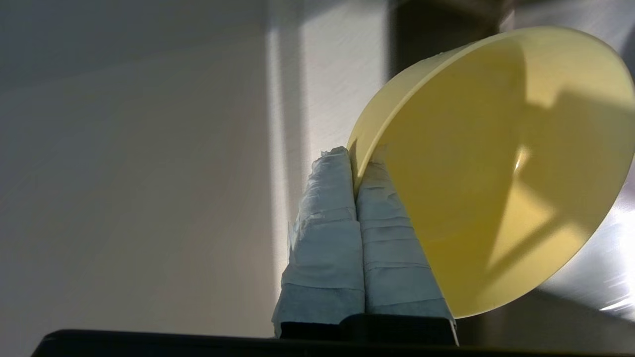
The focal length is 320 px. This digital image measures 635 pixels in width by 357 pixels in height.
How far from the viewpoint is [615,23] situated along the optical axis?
348 millimetres

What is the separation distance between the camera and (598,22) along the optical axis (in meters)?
0.357

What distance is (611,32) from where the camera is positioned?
0.349 m
